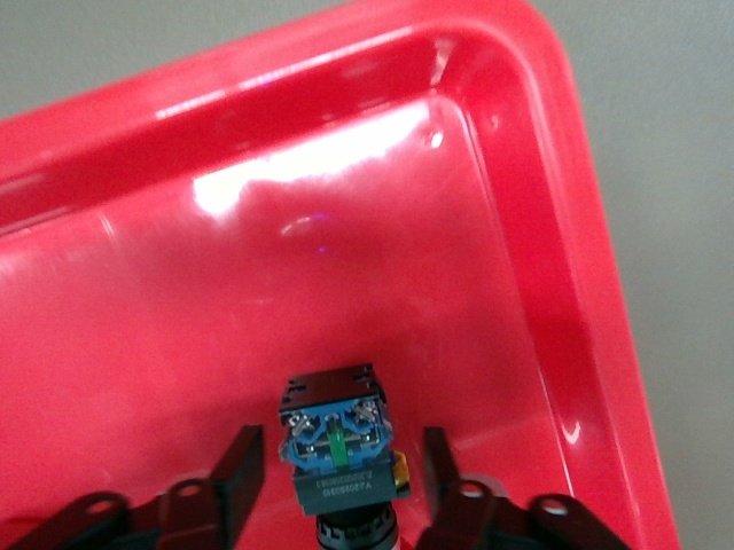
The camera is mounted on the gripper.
**Question:** For alignment with the red tray seen at (540, 229), how should the TCP move sideways and vertically in the tool frame?
**Answer:** 3 in right, 3 in up

**Question:** The red tray seen at (540, 229) — depth?
**Answer:** approx. 6 in

